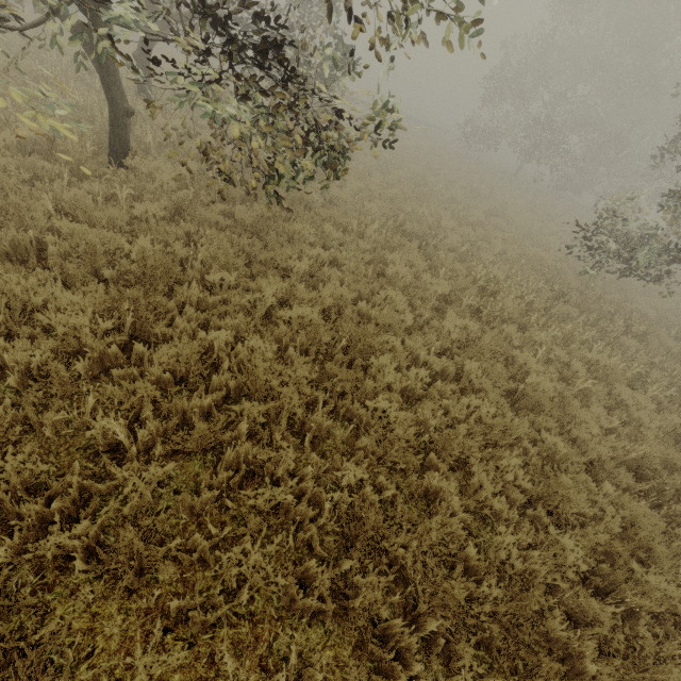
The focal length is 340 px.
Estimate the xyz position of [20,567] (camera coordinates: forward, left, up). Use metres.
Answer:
(2.62, 2.46, -1.75)

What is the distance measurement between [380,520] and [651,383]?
775cm

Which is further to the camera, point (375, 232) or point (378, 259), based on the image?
point (375, 232)

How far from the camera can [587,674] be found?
312 cm

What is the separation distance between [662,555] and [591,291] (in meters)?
10.3

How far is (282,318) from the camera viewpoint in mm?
5516

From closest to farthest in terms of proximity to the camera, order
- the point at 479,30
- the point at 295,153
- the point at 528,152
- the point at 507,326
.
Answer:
the point at 479,30 < the point at 295,153 < the point at 507,326 < the point at 528,152

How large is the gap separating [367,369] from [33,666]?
4212mm

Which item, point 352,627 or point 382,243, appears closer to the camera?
point 352,627

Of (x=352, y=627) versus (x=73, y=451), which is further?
(x=73, y=451)

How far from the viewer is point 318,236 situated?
8.18m

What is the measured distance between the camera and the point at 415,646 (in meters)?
2.76

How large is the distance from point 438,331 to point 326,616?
16.7 ft

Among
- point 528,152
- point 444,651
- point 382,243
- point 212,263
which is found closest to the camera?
point 444,651

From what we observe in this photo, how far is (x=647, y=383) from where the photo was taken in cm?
798

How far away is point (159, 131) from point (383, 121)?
7.86 meters

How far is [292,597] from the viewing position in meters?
2.86

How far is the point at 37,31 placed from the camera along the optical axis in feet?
42.6

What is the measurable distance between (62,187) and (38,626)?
22.6ft

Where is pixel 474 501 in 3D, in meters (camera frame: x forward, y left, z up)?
(4.22, -1.65, -2.00)

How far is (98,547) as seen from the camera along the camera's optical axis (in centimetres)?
259

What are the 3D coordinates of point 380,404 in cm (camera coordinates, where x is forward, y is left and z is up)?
(444, -52, -84)

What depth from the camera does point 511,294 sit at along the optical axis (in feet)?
28.3
